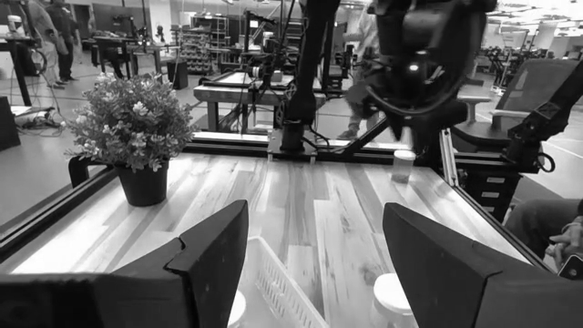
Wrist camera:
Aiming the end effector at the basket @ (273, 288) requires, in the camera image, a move down.
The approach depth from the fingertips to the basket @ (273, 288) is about 15.8 cm.
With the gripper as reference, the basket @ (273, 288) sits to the left.
